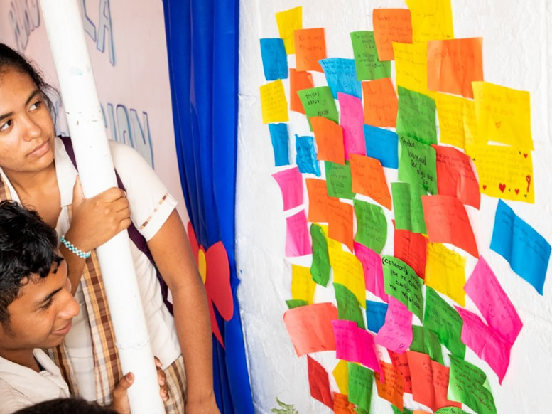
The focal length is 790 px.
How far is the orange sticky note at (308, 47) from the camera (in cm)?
143.3
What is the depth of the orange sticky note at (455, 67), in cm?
111.3
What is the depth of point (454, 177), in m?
1.161
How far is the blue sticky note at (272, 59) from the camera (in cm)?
154.5
